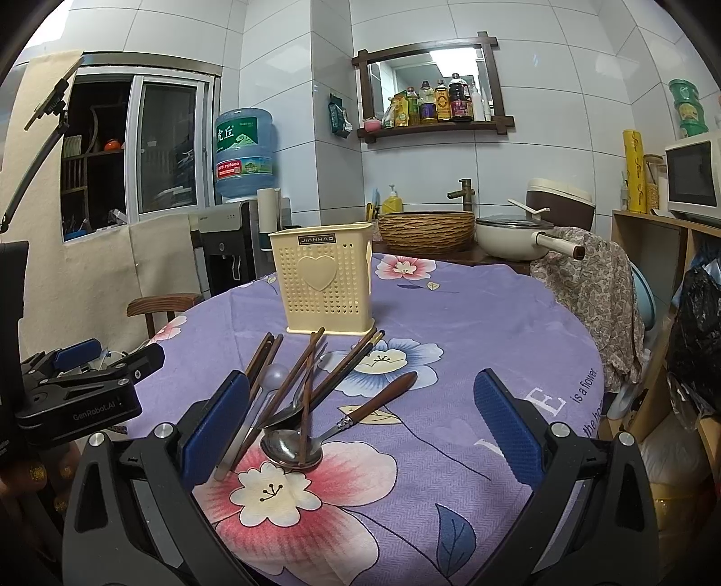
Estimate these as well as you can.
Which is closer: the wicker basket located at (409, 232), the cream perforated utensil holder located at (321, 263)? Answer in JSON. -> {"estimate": "cream perforated utensil holder"}
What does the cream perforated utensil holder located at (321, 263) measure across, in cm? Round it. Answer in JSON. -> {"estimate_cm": 13}
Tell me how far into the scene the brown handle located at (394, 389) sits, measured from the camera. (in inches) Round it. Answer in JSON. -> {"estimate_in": 10}
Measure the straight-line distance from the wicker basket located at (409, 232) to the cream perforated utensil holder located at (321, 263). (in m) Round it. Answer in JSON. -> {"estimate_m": 0.62}
